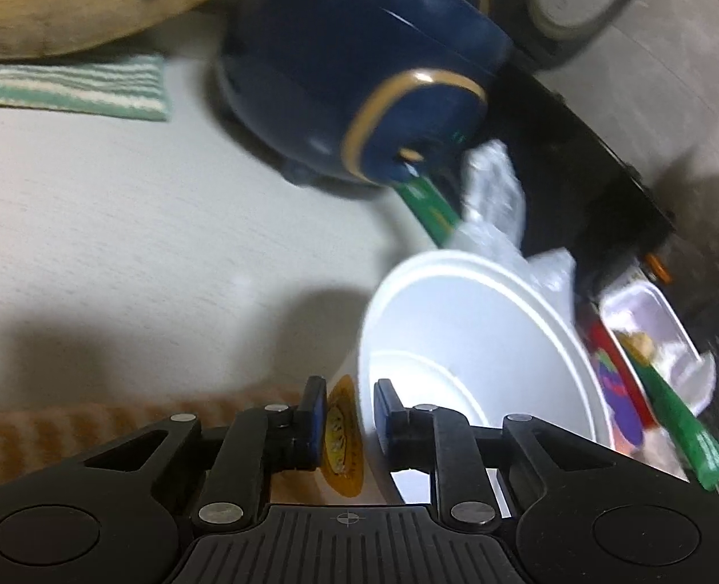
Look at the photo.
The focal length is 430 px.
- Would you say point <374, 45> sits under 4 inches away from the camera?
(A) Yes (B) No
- B
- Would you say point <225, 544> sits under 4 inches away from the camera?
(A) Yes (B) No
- A
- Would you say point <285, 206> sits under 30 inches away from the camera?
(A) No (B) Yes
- B
